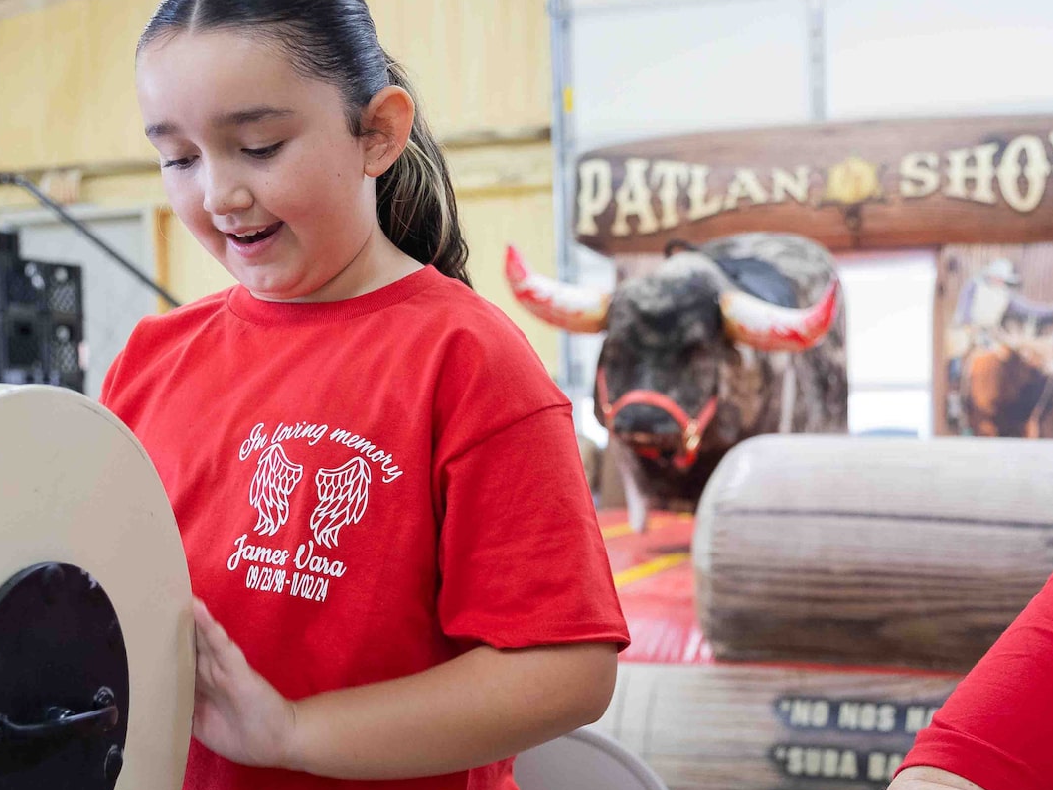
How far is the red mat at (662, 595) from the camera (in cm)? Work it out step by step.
Edge pixels: (653, 511), (673, 662)
Physical span ≈ 29.2 cm
Span in the image = √((673 − 653)² + (662 − 511)²) = 152 px
Focal length ≈ 1680 px
Distance from the camera = focal length × physical span ÷ span in the image = 1680 × 29.2 ÷ 152 = 322.7 cm
